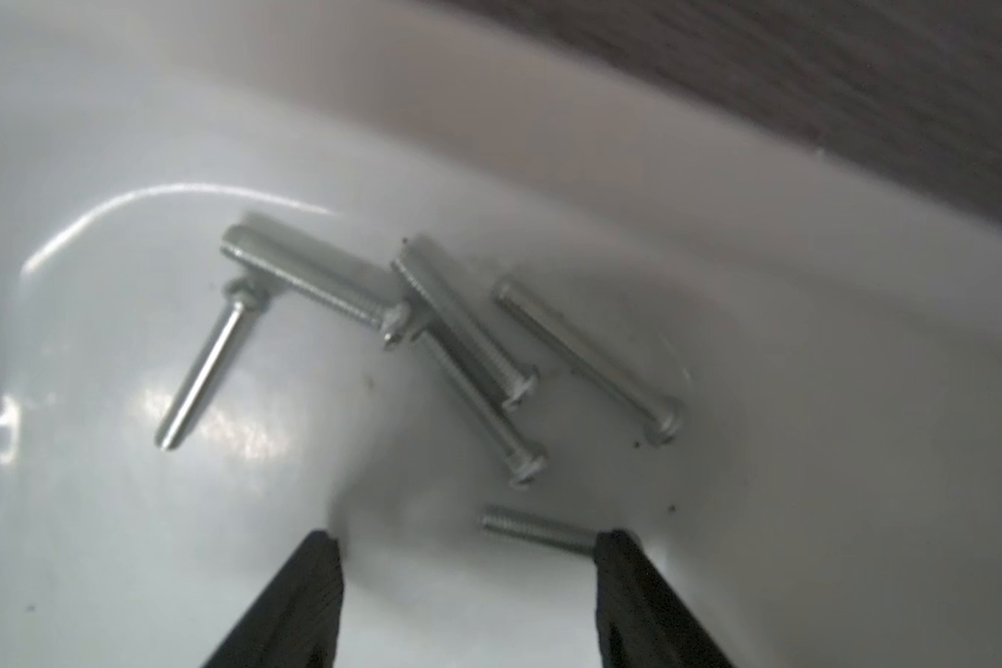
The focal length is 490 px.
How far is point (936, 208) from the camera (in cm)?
9.8
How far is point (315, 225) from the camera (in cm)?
8.6
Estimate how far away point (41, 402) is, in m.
0.087
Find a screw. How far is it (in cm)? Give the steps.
Position in the image: (661, 410)
Endpoints: (505, 276), (677, 433)
Apparent size = √((677 - 505)² + (433 - 276)²) = 233 px
True size ≈ 4.5 cm
Depth = focal length · true size / apparent size = 490 · 4.5 / 233 = 9.5 cm
